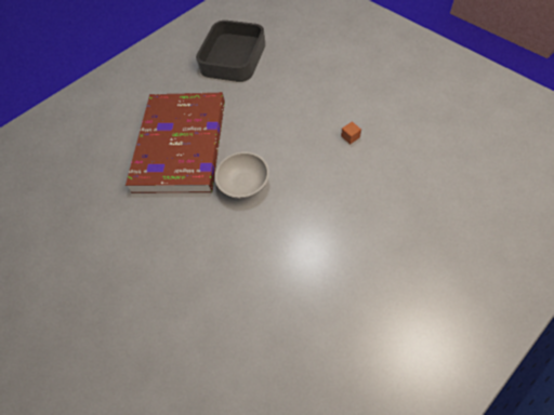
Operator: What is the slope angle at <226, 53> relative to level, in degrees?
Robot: 0 deg.
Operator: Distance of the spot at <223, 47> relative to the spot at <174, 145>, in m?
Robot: 0.28 m.
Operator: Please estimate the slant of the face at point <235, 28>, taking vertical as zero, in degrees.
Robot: 2 deg.
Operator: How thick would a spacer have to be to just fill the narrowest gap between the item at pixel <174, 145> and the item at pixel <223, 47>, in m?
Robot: 0.05 m.
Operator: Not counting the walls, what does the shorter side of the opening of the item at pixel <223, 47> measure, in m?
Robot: 0.10 m.
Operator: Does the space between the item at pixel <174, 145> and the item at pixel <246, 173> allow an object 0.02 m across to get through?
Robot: Nope.
